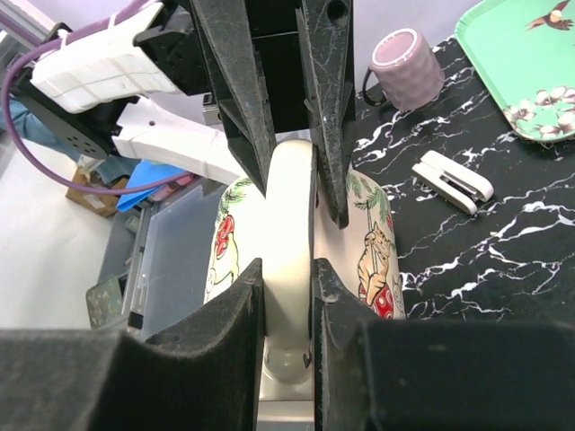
d_depth(point (174, 83), point (236, 88)) - 17.9 cm
sensor-to-point (530, 155) distance - 43.5 cm
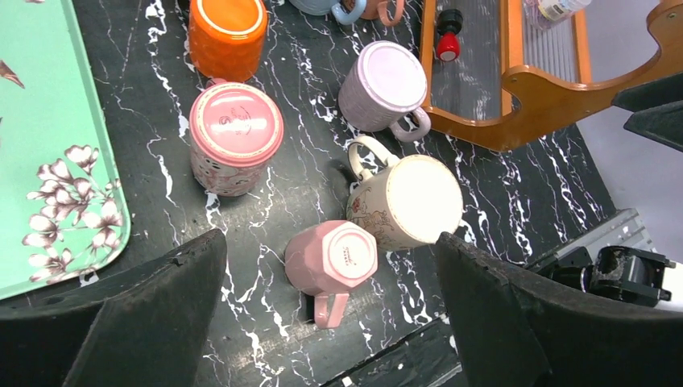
d_depth(point (282, 201), point (337, 274)) - 11.1 cm
sensor-to-point (649, 258) distance - 45.0 cm
